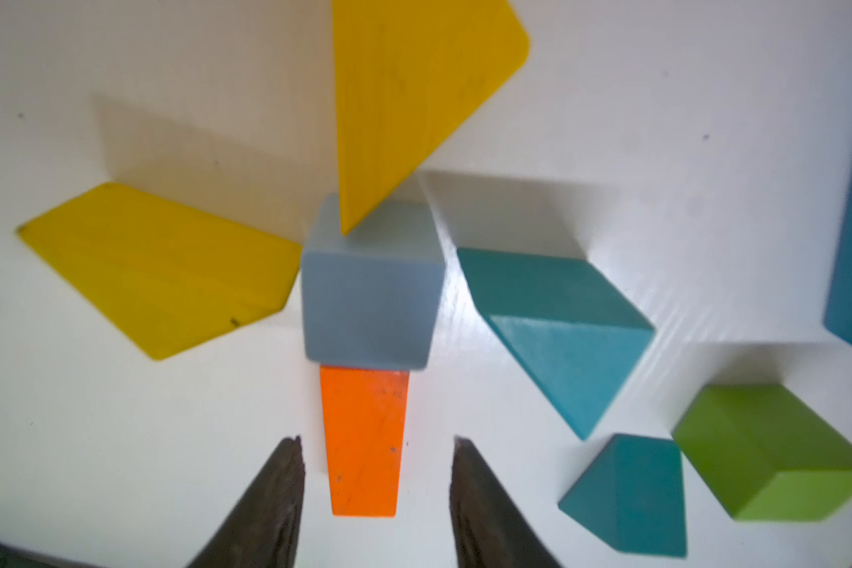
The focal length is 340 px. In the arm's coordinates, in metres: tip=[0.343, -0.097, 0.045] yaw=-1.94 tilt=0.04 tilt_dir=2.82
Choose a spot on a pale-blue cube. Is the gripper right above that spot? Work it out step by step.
Pale-blue cube: pixel (369, 301)
Going straight down, the gripper lands at: (376, 398)
Gap right in the picture ≈ -0.001 m
Gap up in the picture ≈ 0.050 m
Picture right, in the arm's axes = (cos(yaw), sin(yaw)) = (cos(-1.94), sin(-1.94)) = (-0.361, -0.933)
Picture up, in the arm's axes = (-sin(yaw), cos(yaw)) = (0.933, -0.361)
Move = gap right · picture right + gap up · picture up = -0.001 · (-0.361, -0.933) + 0.050 · (0.933, -0.361) = (0.047, -0.017) m
Target = tip + move = (0.343, -0.097) + (0.047, -0.017) = (0.390, -0.114) m
Distance to move = √(0.047² + (-0.017)²) = 0.050 m
Lined up (within 0.02 m)? 0.050 ≥ 0.02, so no
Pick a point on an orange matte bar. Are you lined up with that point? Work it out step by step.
Orange matte bar: pixel (364, 436)
Going straight down, the gripper lands at: (376, 398)
Gap right in the picture ≈ -0.004 m
Gap up in the picture ≈ -0.019 m
Picture right, in the arm's axes = (cos(yaw), sin(yaw)) = (cos(-1.94), sin(-1.94)) = (-0.361, -0.933)
Picture up, in the arm's axes = (-sin(yaw), cos(yaw)) = (0.933, -0.361)
Move = gap right · picture right + gap up · picture up = -0.004 · (-0.361, -0.933) + (-0.019) · (0.933, -0.361) = (-0.016, 0.011) m
Target = tip + move = (0.343, -0.097) + (-0.016, 0.011) = (0.327, -0.086) m
Distance to move = √((-0.016)² + 0.011²) = 0.019 m
Lined up (within 0.02 m)? 0.019 < 0.02, so yes
